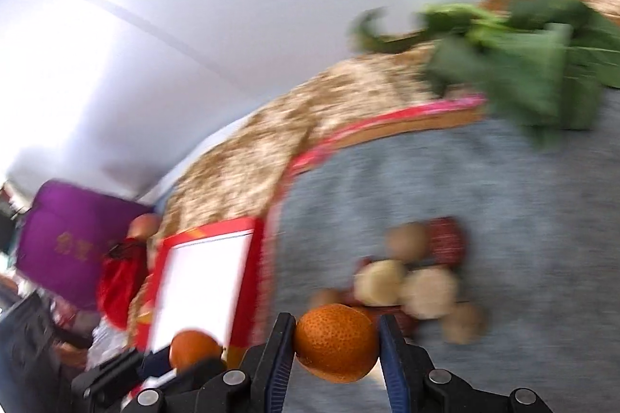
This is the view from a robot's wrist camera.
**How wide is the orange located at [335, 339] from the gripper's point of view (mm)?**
about 34 millimeters

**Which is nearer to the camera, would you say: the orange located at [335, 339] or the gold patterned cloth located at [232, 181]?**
the orange

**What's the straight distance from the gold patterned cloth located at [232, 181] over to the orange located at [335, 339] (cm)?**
about 30.5 centimeters

